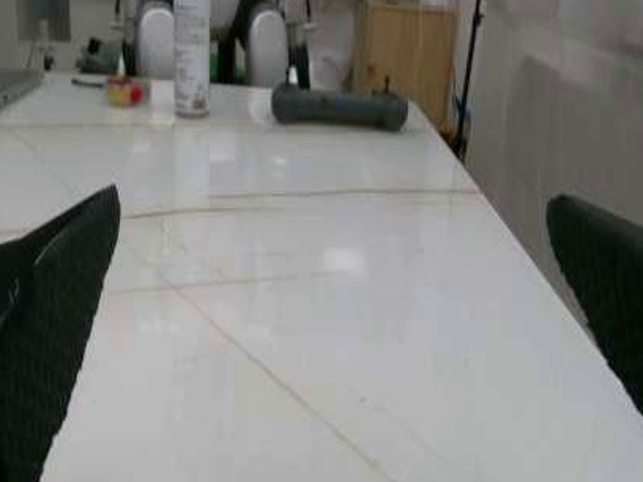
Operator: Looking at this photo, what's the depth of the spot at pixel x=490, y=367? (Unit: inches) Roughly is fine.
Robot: 15 in
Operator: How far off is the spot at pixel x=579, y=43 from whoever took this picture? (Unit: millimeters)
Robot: 1433 mm
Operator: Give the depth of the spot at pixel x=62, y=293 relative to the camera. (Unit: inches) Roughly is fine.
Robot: 4 in
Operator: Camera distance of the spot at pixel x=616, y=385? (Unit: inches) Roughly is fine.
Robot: 15 in
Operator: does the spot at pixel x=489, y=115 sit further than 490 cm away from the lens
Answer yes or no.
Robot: no
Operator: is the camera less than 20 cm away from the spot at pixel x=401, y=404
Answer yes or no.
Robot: no
